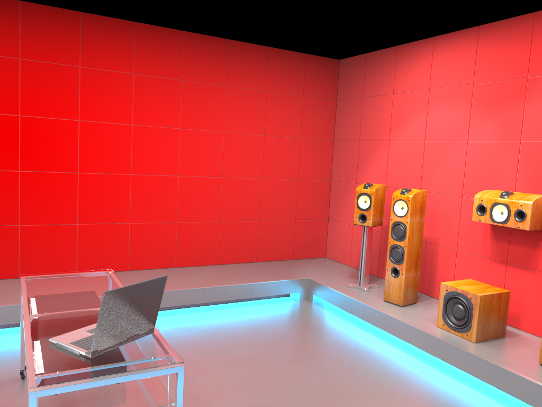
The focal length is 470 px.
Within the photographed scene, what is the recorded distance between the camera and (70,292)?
105 inches

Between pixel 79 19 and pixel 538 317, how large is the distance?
15.4 ft

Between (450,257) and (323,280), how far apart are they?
1292 mm

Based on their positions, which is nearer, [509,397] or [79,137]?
[509,397]

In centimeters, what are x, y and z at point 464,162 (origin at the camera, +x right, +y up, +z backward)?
(174, 37, -422)

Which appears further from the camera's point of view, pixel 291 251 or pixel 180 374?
pixel 291 251

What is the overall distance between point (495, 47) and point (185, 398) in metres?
3.65

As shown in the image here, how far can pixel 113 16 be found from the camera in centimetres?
452

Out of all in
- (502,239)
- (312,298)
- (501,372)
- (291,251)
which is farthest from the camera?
(291,251)

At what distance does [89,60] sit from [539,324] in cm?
451

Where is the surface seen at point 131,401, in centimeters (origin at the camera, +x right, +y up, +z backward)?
(-58, -82, -194)

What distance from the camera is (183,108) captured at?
4.95 meters

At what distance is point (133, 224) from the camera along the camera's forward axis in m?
4.84

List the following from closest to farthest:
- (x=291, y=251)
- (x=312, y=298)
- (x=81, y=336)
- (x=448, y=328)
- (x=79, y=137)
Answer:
(x=81, y=336) < (x=448, y=328) < (x=79, y=137) < (x=312, y=298) < (x=291, y=251)

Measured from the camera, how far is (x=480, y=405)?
3026 millimetres

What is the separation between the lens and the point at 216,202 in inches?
207

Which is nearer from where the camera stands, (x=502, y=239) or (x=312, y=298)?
(x=502, y=239)

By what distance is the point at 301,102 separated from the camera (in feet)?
18.5

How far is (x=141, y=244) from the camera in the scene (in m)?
4.90

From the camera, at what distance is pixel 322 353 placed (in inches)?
146

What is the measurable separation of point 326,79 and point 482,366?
12.4ft

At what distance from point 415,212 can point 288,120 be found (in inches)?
82.2

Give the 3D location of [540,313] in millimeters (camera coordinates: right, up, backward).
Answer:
(2077, -846, -3615)
